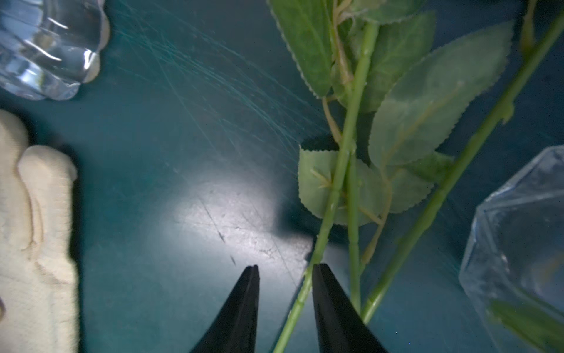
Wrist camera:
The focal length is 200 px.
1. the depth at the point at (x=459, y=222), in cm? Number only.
10.3
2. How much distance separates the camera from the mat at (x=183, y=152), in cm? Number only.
11.6
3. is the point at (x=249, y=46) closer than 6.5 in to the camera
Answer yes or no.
Yes
